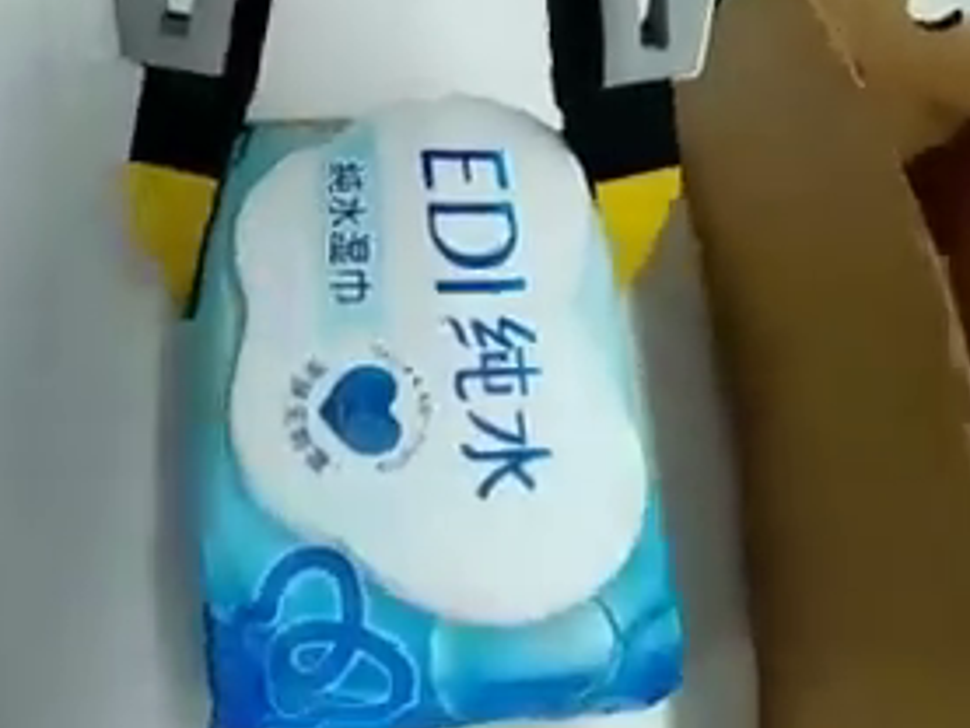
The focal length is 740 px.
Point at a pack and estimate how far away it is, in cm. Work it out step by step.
Pixel: (421, 428)
Opposite edges: (192, 444), (637, 393)
Size in pixels = √((637 - 192)² + (444 - 393)²) = 448 px
Real size ≈ 8.0 cm
Distance from the camera = focal length · real size / size in pixels = 740 · 8.0 / 448 = 13.2 cm
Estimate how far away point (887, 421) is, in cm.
13.7
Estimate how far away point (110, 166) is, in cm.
20.9
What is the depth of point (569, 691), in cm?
12.8
